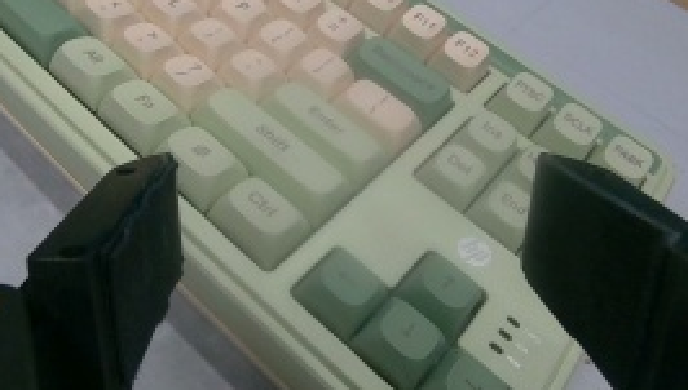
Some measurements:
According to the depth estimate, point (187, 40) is 17.9 cm from the camera.
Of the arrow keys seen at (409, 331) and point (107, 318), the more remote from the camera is the arrow keys seen at (409, 331).
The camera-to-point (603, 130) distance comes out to 20.5 cm.
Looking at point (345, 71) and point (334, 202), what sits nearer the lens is point (334, 202).
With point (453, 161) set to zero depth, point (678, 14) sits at 19.9 cm.
